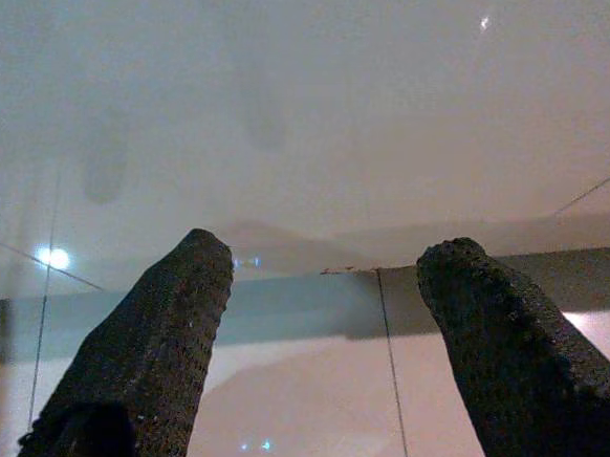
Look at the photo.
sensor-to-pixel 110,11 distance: 15.8 cm
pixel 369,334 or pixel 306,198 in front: pixel 306,198
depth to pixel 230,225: 39.5 cm
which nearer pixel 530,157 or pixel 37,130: pixel 37,130
